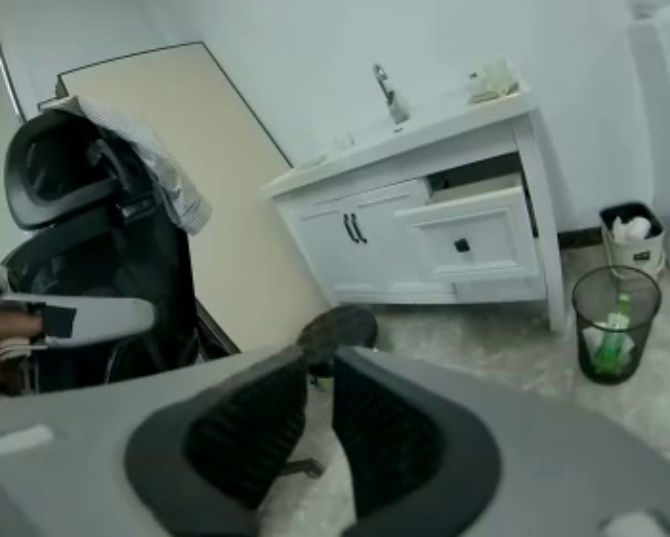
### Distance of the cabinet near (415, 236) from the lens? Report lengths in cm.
68.6 cm

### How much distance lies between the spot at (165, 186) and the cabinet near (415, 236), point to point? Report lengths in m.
0.554 m

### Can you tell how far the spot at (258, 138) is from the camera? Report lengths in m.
1.497 m

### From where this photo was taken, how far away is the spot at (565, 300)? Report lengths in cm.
93.8 cm

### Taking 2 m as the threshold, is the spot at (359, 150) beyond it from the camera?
No

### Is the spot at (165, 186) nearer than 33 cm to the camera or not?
No

